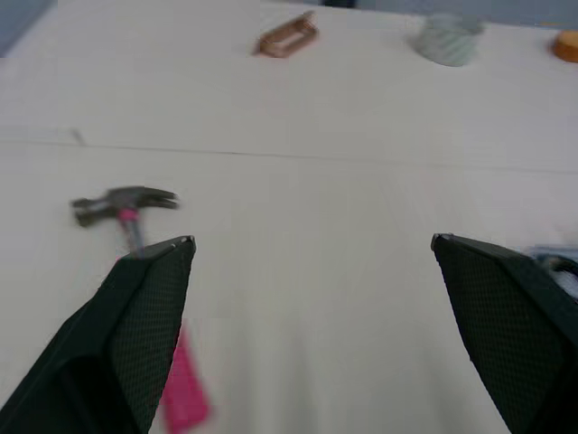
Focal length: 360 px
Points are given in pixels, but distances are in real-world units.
**Question:** what is distance between point x=458, y=306 and point x=154, y=223
Roughly is fine.
**Answer:** 0.24 meters

**Question:** what is distance between point x=560, y=311 and point x=461, y=250
Roughly is fine.
**Answer:** 0.03 meters

**Question:** what is distance between point x=494, y=319 and point x=290, y=357
Roughly is fine.
**Answer:** 0.17 meters

**Question:** Camera-to-point x=458, y=306 range? Roughly is fine.
**Answer:** 0.09 meters

